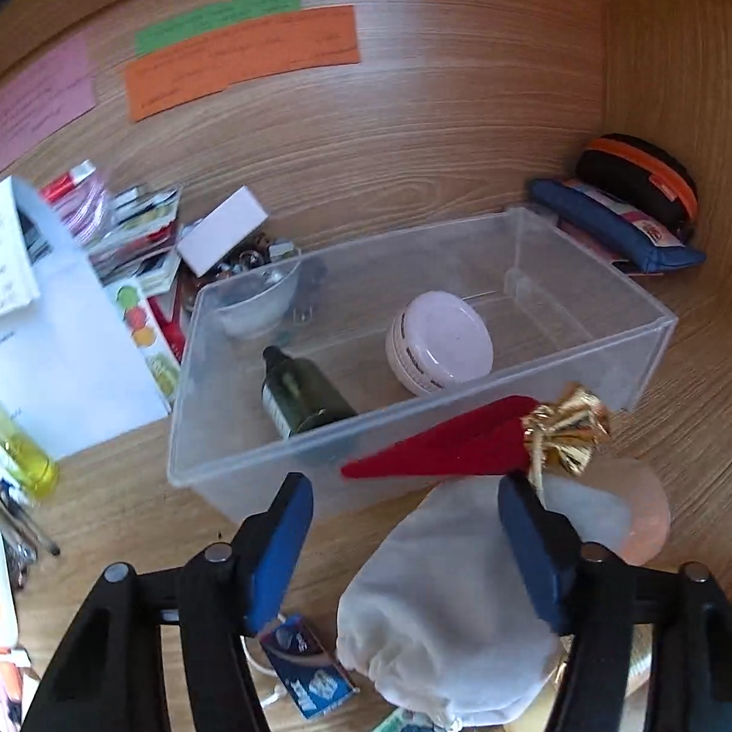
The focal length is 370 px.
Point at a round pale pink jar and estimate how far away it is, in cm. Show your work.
Location: (440, 345)
Edges: (387, 359), (484, 323)
Size in pixels = √((484 - 387)² + (359 - 323)²) = 103 px
Actual size ≈ 5.8 cm
Depth = focal length × actual size / size in pixels = 370 × 5.8 / 103 = 20.8 cm
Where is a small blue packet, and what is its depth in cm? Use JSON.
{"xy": [310, 666], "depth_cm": 12.1}
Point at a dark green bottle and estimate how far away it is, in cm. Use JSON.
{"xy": [301, 396], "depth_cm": 19.3}
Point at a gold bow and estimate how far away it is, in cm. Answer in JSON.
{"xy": [568, 433], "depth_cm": 11.4}
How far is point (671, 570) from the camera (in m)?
0.142
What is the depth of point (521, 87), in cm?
29.8
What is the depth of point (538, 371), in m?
0.150
